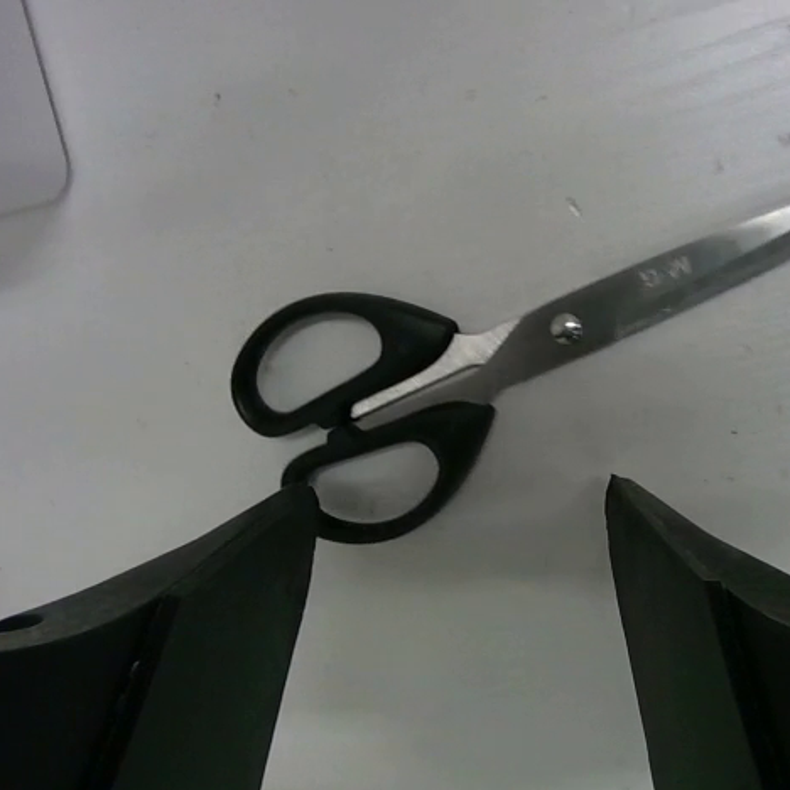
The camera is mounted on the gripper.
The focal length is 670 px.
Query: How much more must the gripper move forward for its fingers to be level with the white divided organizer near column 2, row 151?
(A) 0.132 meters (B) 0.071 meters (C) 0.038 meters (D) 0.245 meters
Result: (B) 0.071 meters
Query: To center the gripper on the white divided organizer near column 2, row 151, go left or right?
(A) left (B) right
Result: (A) left
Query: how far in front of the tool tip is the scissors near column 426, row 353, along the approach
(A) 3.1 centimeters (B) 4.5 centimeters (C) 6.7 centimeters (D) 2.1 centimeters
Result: (A) 3.1 centimeters
